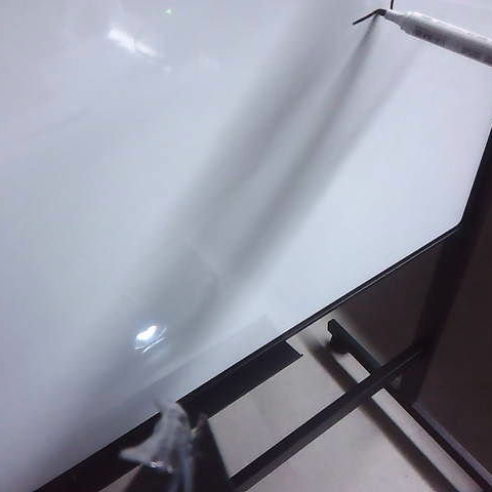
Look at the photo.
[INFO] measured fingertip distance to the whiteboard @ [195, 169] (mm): 273
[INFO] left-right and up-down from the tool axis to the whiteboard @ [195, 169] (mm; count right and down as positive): (-23, 39)
